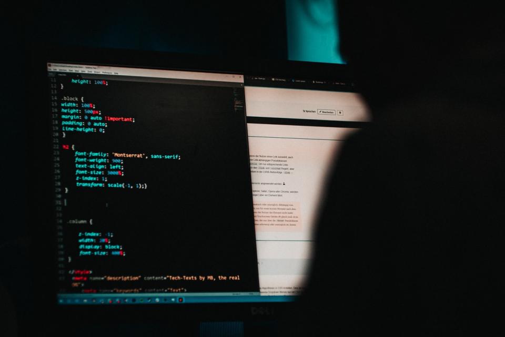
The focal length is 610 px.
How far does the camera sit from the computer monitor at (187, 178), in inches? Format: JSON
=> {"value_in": 29.5}
